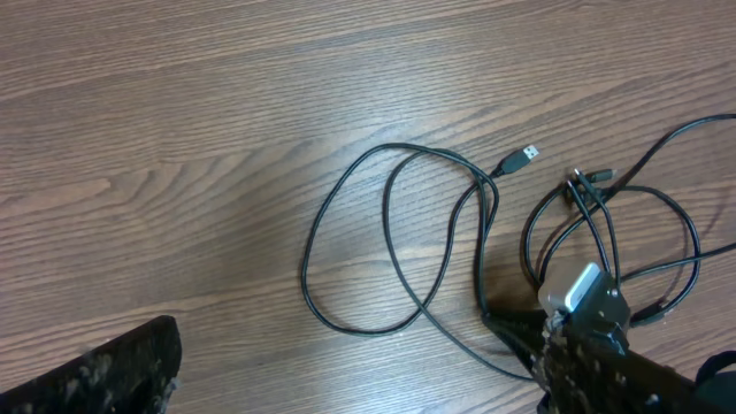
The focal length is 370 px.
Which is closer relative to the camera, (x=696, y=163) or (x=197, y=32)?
(x=197, y=32)

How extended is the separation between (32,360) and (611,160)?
0.591m

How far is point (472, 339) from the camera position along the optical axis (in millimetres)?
378

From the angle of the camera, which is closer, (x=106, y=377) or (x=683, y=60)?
(x=106, y=377)

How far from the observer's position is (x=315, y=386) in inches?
14.35

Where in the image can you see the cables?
(481, 248)

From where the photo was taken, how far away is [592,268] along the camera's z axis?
0.250m

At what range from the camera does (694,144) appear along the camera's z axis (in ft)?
1.284

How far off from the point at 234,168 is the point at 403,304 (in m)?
0.208

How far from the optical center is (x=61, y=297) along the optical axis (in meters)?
0.339

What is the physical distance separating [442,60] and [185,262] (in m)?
0.312

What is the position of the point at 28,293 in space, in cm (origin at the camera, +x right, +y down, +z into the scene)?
(-31.0, 7.8, 33.6)

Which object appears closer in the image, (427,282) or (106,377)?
(106,377)

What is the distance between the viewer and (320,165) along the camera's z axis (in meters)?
0.356

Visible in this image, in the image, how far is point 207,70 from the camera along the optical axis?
13.53 inches

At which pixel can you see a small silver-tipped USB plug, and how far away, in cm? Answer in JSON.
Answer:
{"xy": [528, 154], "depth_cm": 36.7}

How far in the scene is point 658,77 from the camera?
1.262 ft

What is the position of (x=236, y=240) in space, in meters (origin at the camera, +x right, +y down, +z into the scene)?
(-0.125, 0.031, 0.352)

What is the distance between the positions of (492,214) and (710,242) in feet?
0.812
